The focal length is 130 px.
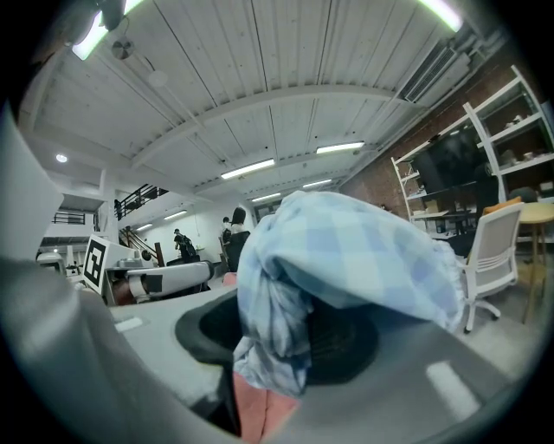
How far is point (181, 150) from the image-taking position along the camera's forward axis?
1.974 m

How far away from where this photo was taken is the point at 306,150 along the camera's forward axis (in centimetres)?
322.6

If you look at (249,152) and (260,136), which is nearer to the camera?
(260,136)

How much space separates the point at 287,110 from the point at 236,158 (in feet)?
5.177

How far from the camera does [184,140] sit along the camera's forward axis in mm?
1800

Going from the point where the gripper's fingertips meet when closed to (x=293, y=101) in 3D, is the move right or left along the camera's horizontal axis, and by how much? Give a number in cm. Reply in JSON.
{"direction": "right", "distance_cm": 27.2}

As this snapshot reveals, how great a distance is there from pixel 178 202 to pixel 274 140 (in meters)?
3.899

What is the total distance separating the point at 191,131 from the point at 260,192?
357.9 centimetres

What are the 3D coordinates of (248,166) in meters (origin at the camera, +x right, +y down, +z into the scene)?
(-0.603, -1.175, 2.621)

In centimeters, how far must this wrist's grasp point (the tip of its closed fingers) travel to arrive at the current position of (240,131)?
266.4

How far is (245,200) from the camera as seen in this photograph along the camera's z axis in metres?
4.864

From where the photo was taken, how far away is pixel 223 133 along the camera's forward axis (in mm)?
1973

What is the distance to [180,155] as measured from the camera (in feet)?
6.863

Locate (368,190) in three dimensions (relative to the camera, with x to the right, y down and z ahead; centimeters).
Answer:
(337.6, -114.6, 419.6)

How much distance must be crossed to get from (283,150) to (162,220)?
5028 mm

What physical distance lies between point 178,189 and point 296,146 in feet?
10.698

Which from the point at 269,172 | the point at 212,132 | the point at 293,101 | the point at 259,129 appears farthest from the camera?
the point at 269,172

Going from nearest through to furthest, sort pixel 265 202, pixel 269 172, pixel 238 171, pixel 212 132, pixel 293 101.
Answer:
pixel 293 101
pixel 212 132
pixel 238 171
pixel 269 172
pixel 265 202

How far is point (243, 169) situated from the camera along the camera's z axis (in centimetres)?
268.7

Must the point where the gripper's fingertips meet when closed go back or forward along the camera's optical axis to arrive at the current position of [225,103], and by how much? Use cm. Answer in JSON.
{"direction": "forward", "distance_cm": 130.3}

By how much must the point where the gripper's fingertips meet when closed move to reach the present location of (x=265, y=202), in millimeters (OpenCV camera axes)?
(-456, -783, 4905)

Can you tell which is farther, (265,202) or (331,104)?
(265,202)

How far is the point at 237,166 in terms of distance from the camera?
318.1 cm

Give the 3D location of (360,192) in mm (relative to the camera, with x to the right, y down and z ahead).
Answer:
(3378, -1149, 4706)

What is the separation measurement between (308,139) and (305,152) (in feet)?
1.864

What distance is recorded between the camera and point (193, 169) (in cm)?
269.3
